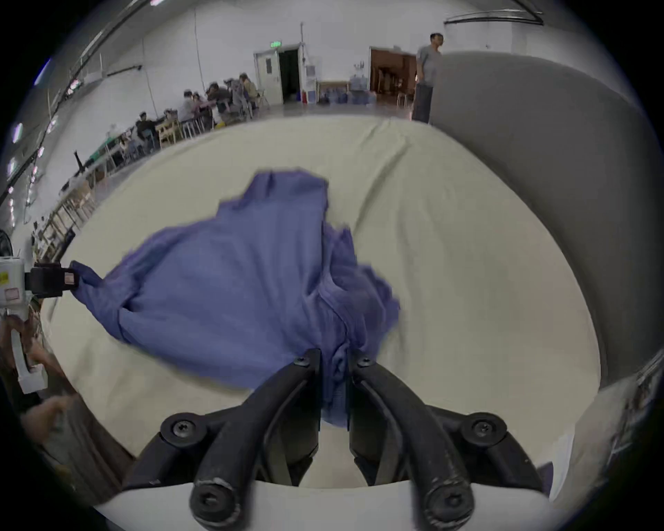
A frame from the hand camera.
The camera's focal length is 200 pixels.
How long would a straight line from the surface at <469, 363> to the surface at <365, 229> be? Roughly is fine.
23 centimeters
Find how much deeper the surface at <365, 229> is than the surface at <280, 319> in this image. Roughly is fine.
15 centimeters
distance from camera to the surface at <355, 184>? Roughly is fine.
38 centimeters
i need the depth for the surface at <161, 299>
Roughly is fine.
14 centimeters
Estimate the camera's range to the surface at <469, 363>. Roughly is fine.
16 centimeters
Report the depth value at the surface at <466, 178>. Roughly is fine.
43 centimeters
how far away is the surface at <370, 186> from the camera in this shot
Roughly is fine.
37 centimeters
